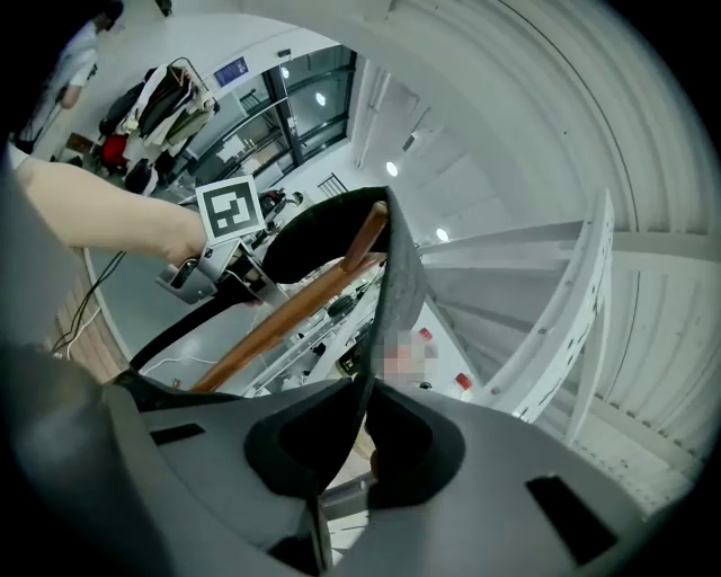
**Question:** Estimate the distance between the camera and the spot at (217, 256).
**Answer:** 17.2 centimetres

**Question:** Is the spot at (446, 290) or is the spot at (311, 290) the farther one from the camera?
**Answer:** the spot at (446, 290)

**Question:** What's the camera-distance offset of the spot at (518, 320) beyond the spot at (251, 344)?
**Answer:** 14.6 centimetres

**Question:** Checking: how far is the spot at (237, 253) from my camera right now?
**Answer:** 19.2 centimetres

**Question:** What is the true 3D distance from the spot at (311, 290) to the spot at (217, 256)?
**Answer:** 13.9 centimetres

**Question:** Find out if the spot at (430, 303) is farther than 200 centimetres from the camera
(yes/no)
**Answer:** no

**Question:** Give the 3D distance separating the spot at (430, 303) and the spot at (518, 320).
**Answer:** 39.0 centimetres

